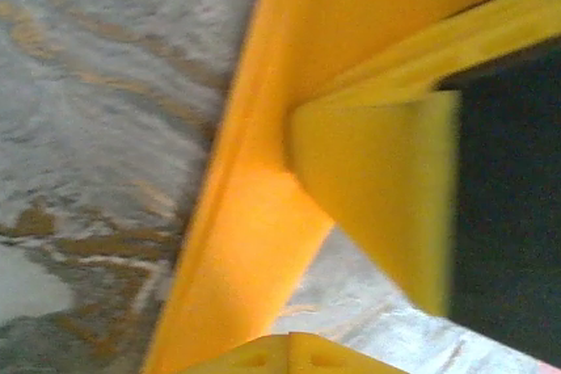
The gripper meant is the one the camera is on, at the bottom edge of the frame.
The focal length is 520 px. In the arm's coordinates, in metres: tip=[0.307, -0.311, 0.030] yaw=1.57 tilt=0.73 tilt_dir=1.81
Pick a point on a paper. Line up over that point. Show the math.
Paper: pixel (245, 222)
Where the gripper would land: (241, 331)
Offset right in the picture ≈ 0.001 m
Offset up in the picture ≈ 0.023 m
Picture right, in the arm's axes = (cos(yaw), sin(yaw)) = (cos(1.57), sin(1.57)) = (0.001, 1.000)
Picture up, in the arm's axes = (-sin(yaw), cos(yaw)) = (-1.000, 0.001)
Move = offset right × picture right + offset up × picture up = 0.001 × (0.001, 1.000) + 0.023 × (-1.000, 0.001) = (-0.023, 0.001) m
Target = tip + move = (0.307, -0.311) + (-0.023, 0.001) = (0.284, -0.310) m
Distance to move = √((-0.023)² + 0.001²) = 0.023 m
Lined up before the move (within 0.02 m)? 0.023 ≥ 0.02, so no
